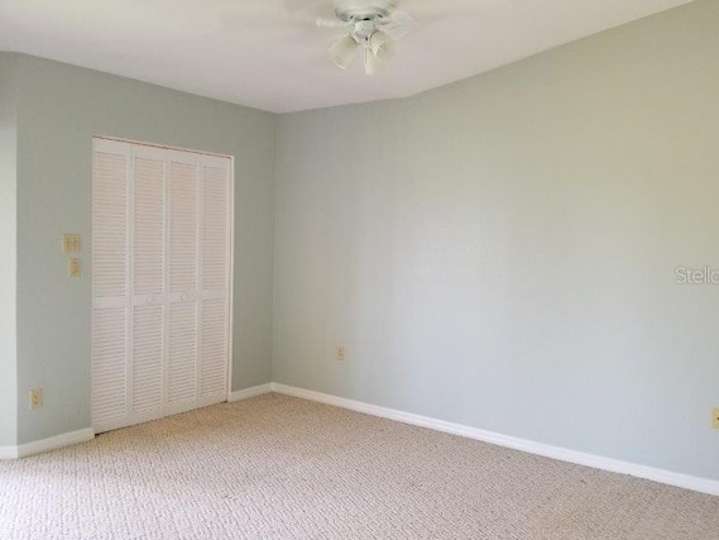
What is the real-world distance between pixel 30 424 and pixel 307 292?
2.15 m

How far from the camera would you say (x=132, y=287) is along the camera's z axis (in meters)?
4.00

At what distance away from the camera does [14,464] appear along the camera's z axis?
131 inches

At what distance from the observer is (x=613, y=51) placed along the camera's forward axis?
3274mm

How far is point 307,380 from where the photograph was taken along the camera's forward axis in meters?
4.80

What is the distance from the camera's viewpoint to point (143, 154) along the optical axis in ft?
13.2

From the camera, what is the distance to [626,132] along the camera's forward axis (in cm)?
324

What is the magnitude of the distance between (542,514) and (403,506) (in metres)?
0.67

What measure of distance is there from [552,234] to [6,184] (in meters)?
3.23

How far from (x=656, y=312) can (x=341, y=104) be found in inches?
106

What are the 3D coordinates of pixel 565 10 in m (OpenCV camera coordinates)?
(1.05, -1.32, 2.94)

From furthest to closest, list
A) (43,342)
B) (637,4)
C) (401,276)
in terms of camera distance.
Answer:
(401,276)
(43,342)
(637,4)

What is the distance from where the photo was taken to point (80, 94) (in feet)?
12.0

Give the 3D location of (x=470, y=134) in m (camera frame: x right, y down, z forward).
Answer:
(0.74, -0.90, 3.86)

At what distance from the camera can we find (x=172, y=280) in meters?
4.26

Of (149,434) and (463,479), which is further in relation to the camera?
(149,434)

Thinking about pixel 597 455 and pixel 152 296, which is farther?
pixel 152 296

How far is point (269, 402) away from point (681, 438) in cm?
293

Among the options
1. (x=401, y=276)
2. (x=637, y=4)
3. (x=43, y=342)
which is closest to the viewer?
(x=637, y=4)

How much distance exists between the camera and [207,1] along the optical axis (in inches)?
105

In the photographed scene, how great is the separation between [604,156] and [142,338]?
128 inches

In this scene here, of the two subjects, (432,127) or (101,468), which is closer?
(101,468)

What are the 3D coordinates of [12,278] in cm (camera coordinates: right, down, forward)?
(-202, 5, 339)
